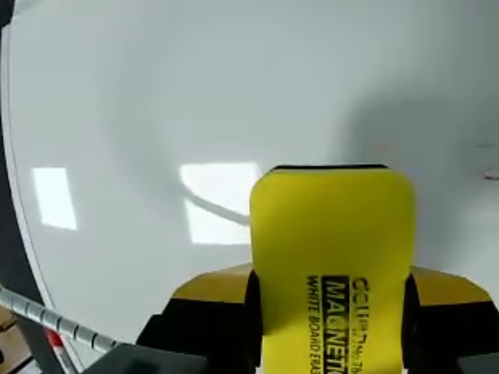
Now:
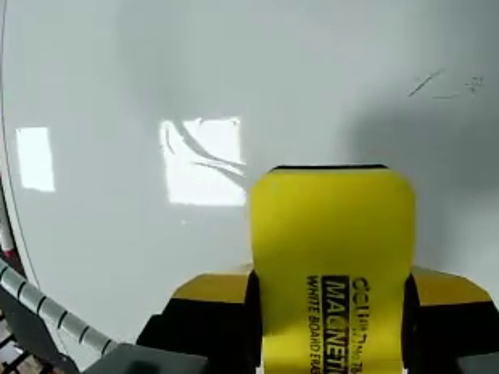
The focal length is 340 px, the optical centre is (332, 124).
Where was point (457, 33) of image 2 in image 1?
hidden
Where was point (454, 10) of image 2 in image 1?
hidden
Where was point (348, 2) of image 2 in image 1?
hidden
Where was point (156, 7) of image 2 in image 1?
hidden
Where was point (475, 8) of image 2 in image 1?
hidden
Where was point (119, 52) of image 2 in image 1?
hidden
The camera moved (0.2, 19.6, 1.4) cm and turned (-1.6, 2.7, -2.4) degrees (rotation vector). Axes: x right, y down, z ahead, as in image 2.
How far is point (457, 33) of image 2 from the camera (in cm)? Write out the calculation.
In image 1: hidden, so can't triangulate
Depth by eye ≈ 17.2 cm
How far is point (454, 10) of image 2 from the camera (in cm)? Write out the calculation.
In image 1: hidden, so can't triangulate
Depth by eye ≈ 17.1 cm
